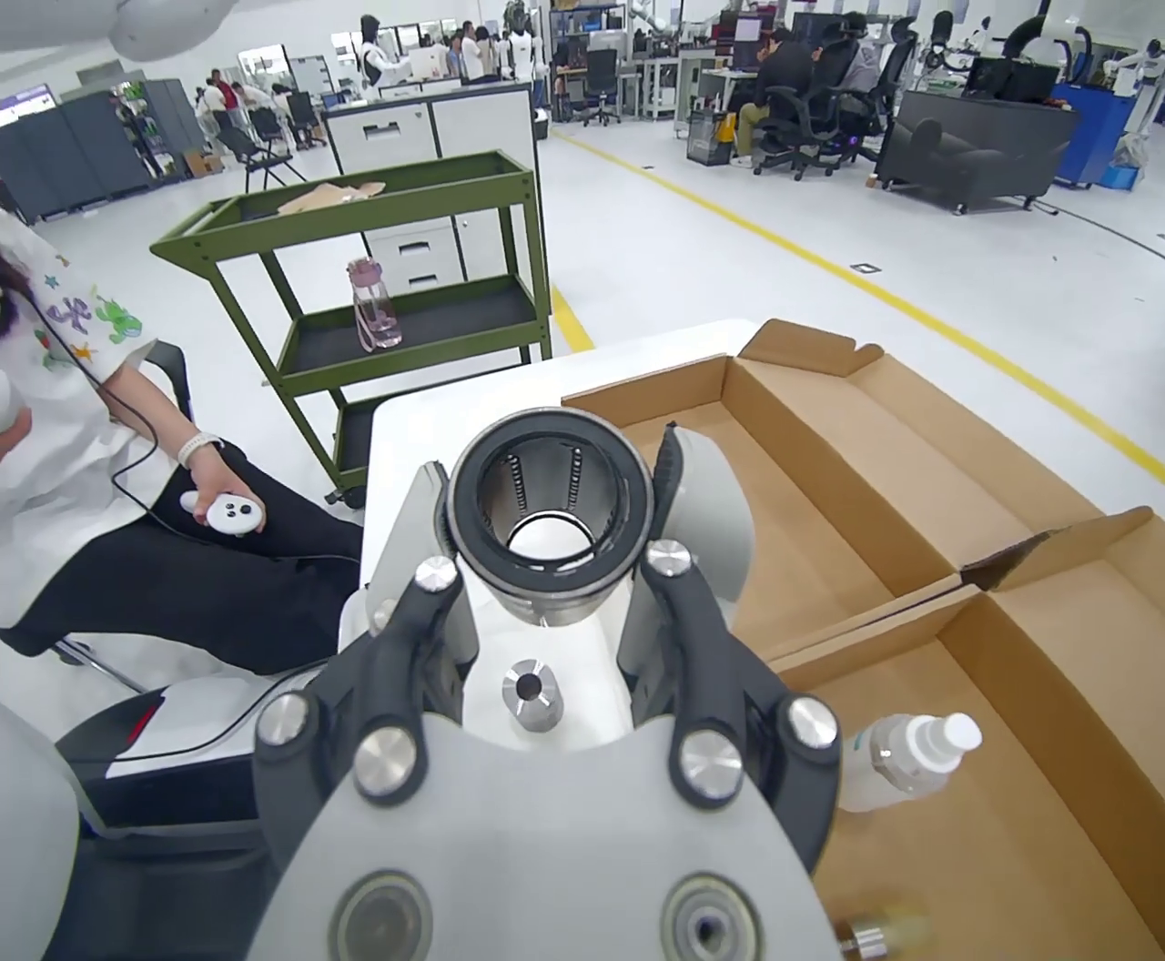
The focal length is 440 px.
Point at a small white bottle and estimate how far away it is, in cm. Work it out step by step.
Location: (904, 755)
Edges: (895, 716), (917, 797)
Size in the image = sqrt((917 - 895)^2 + (797 - 716)^2) = 84 px
True size: about 3.9 cm
Depth = focal length * true size / size in the image = 440 * 3.9 / 84 = 20.4 cm
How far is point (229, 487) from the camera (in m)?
0.608
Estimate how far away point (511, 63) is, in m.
3.948
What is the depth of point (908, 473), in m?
0.398
